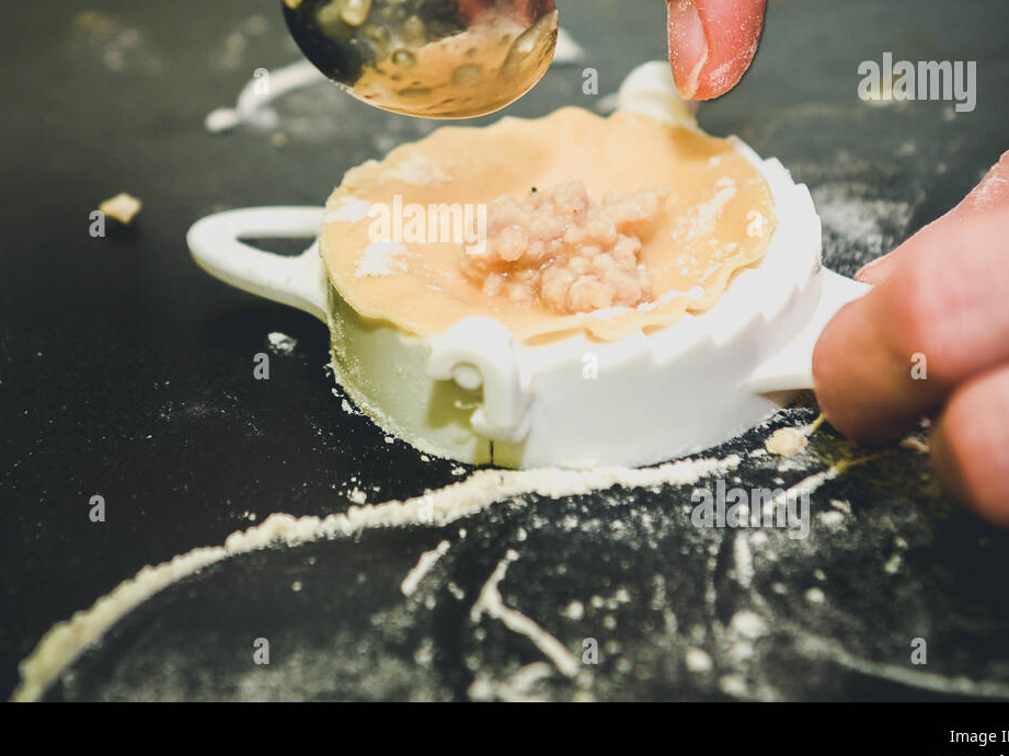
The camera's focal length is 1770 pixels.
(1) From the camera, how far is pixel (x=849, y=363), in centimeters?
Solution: 28.9 cm
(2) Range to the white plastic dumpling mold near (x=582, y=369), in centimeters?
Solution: 29.5 cm
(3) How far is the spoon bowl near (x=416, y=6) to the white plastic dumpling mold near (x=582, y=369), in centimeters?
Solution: 7.1 cm
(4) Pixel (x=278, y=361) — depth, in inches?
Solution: 13.3 in
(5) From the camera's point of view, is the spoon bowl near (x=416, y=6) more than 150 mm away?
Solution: Yes
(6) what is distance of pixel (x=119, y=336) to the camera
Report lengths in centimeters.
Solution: 35.2 cm
